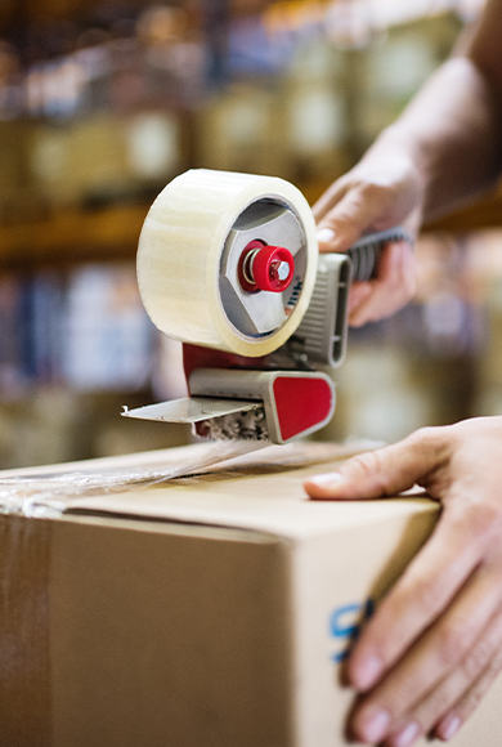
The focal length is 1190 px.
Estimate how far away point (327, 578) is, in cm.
50.4
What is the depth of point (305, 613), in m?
0.497
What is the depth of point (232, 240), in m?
0.612
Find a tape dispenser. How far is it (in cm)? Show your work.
Position in the image: (249, 303)
Edge pixels: (220, 171), (277, 442)
Span in the image = √((277 - 220)² + (442 - 171)²) = 277 px
Real span ≈ 14.9 cm
Depth = focal length × real span / span in the image = 1190 × 14.9 / 277 = 64.0 cm
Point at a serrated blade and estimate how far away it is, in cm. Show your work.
Position in the image: (191, 408)
Edge pixels: (121, 414), (261, 405)
Span in the image = √((261 - 121)² + (414 - 405)²) = 140 px
Real span ≈ 7.6 cm
Depth = focal length × real span / span in the image = 1190 × 7.6 / 140 = 64.6 cm
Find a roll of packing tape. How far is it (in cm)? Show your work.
Position in the image: (222, 260)
Edge pixels: (218, 171), (238, 353)
Span in the image = √((238 - 218)² + (353 - 171)²) = 183 px
Real span ≈ 9.6 cm
Depth = focal length × real span / span in the image = 1190 × 9.6 / 183 = 62.4 cm
